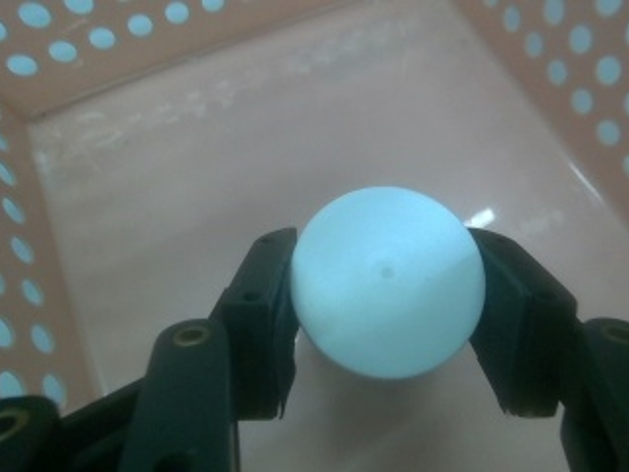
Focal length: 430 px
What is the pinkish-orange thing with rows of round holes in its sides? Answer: A plastic basket or bin
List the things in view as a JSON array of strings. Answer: ["round pale blue-white object", "black gripper fingers", "pinkish-orange basket with holes"]
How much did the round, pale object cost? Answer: Can't tell from the photo
4.6 centimetres: is the white ball at <386, 282> farther than that from the camera? (Y/N) Answer: Y
Which object lies further away from the lens, the point at <329, 81> or the point at <596, 95>? Answer: the point at <329, 81>
What depth would a depth sensor at the camera report for the point at <439, 398>? (Unit: centimetres) Answer: 13.8 centimetres
